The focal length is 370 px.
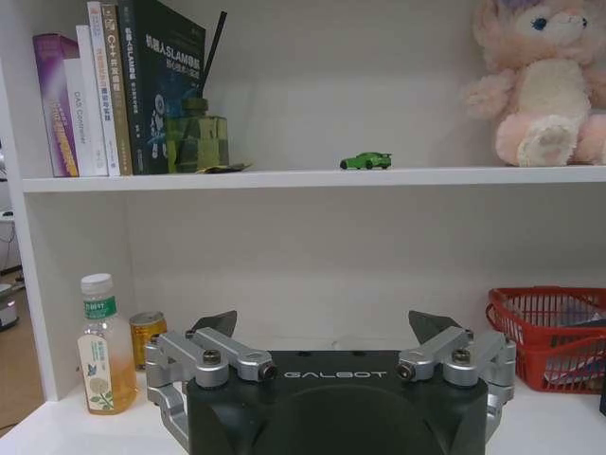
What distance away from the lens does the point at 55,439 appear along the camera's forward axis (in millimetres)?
502

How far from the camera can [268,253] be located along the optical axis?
75.1cm

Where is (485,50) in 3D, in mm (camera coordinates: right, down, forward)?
(283, -284, 577)

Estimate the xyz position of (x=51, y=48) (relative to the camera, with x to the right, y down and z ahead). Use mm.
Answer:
(-367, -267, 536)

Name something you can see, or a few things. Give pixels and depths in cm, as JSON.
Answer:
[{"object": "books", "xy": [118, 87], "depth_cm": 53.0}, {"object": "green car", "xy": [366, 161], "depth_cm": 53.4}]

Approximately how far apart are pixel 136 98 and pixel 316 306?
49.2 centimetres

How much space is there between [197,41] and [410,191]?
1.553ft

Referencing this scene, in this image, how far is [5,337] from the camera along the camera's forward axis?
2.491 meters

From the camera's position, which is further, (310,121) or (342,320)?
(342,320)

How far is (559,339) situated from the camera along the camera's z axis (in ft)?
1.772

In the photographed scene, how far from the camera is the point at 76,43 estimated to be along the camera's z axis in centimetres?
56.4

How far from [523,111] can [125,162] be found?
22.95 inches

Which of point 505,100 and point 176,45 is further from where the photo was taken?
point 176,45

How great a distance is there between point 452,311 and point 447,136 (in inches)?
13.26

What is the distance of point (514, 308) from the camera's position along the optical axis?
703mm

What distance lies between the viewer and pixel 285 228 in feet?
2.420

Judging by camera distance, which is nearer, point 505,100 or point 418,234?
point 505,100

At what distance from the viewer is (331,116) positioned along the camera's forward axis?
2.257 feet
